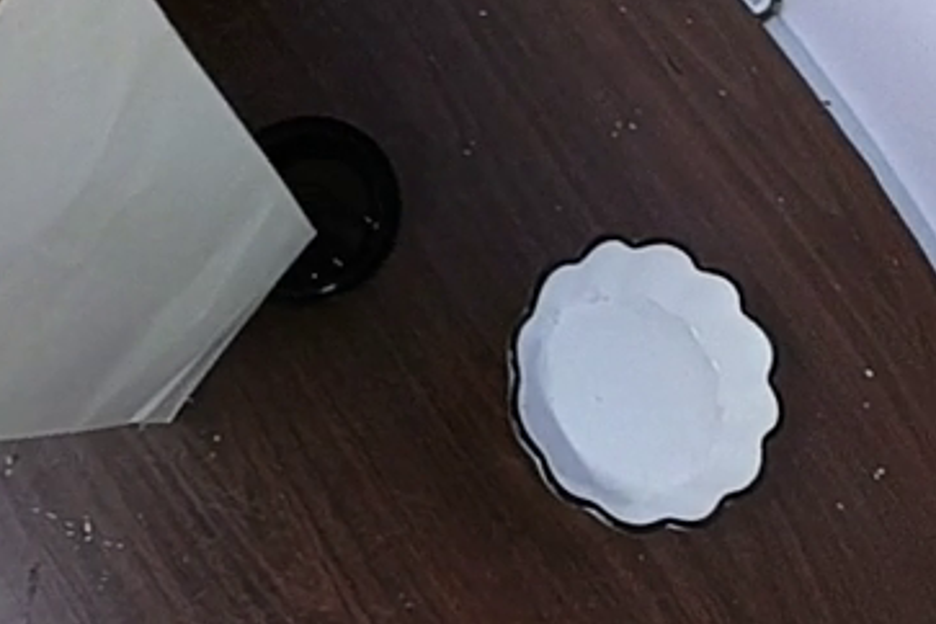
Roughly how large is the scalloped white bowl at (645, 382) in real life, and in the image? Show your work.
Actual size ≈ 13.2 cm
Edge pixels: (633, 246), (656, 523)
Size in the image = √((656 − 633)² + (523 − 246)²) = 278 px
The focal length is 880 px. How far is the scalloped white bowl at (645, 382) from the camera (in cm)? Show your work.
Depth = focal length × actual size ÷ size in the image = 880 × 13.2 ÷ 278 = 41.8 cm
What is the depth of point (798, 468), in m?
0.445
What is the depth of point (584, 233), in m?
0.453
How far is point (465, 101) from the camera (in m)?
0.459
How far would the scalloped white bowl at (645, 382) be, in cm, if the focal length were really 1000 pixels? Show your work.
Depth = focal length × actual size ÷ size in the image = 1000 × 13.2 ÷ 278 = 47.5 cm
